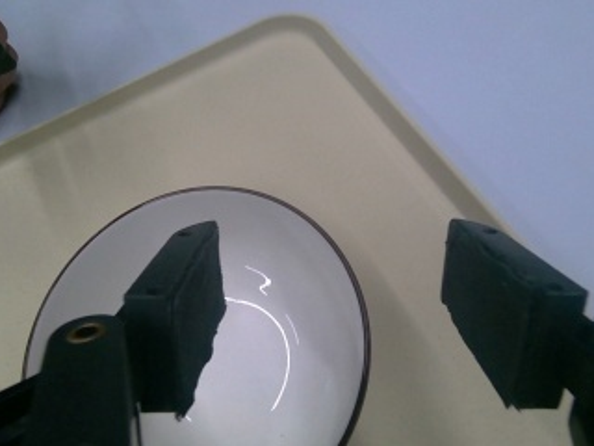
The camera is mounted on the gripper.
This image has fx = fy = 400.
Q1. Can you measure the tray at column 182, row 112 to the surface at column 325, row 201? Report lengths in m. Digits only.
A1. 0.115

Q2. Depth estimate for the tray at column 182, row 112, please. Report lengths in m. Digits only.
A2. 0.259

Q3. farther from camera: the surface at column 210, row 149 or the surface at column 193, row 329?
A3. surface at column 210, row 149

Q4. i need the depth for the surface at column 253, row 419
Report lengths in m. Digits only.
A4. 0.171

Q5. Depth reading at the surface at column 62, row 220? Report lengths in m. Digits only.
A5. 0.232

Q6. nearer the camera? the surface at column 149, row 272 or the surface at column 325, row 201
A6. surface at column 149, row 272

Q7. Compute the depth of the surface at column 323, row 168 in camera coordinates. Report lengths in m. Digits only.
A7. 0.227

